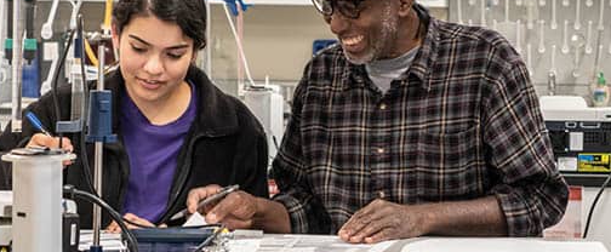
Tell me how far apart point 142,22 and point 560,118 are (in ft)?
5.57

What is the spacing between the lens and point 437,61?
1.98m

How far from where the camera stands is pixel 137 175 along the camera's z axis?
6.69 feet

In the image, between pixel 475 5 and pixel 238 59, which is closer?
pixel 238 59

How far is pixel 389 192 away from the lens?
1.95 meters

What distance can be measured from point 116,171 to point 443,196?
649 millimetres

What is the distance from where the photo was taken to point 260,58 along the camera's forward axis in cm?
453

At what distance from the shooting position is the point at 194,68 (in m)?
2.23

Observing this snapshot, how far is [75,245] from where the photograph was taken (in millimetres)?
1285

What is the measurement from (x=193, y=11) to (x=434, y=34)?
496 millimetres

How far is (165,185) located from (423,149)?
535mm

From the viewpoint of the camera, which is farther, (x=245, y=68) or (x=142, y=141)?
(x=245, y=68)

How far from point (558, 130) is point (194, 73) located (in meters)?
1.49

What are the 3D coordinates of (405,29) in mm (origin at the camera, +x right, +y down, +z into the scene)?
(199, -192, 1990)

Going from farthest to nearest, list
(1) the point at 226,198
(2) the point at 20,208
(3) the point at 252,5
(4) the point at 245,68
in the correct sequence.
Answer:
(3) the point at 252,5 → (4) the point at 245,68 → (1) the point at 226,198 → (2) the point at 20,208

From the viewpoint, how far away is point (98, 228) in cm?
135

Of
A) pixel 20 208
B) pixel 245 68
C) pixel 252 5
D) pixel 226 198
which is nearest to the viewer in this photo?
pixel 20 208

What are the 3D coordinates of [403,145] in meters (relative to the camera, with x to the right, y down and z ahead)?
(0.19, 0.04, 1.95)

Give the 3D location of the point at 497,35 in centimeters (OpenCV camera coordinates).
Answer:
(38, -18, 199)

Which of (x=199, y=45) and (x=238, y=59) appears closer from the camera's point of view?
(x=199, y=45)

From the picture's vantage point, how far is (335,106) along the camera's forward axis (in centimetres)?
202

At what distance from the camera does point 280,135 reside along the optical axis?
2.89 meters

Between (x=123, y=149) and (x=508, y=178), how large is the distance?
2.52ft
